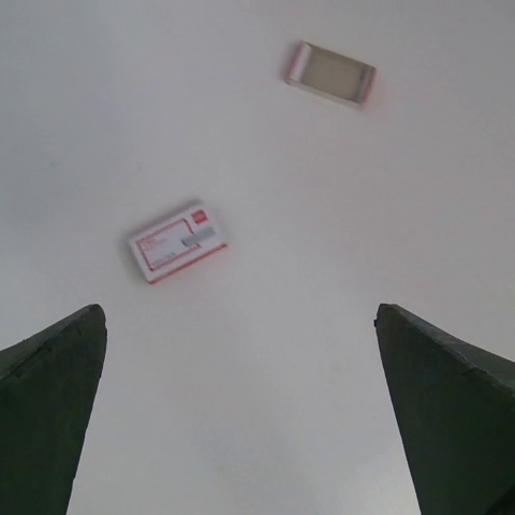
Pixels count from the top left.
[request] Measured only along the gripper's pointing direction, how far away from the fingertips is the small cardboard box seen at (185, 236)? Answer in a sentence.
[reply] Counting only the direction the gripper points, the small cardboard box seen at (185, 236) is ahead of the jaw tips by 0.164 m.
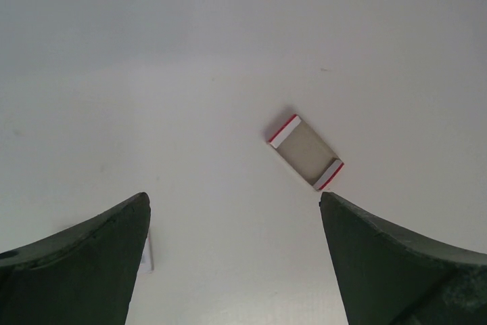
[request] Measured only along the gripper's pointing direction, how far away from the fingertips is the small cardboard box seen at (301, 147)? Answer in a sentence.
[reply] Counting only the direction the gripper points, the small cardboard box seen at (301, 147) is ahead of the jaw tips by 0.104 m.
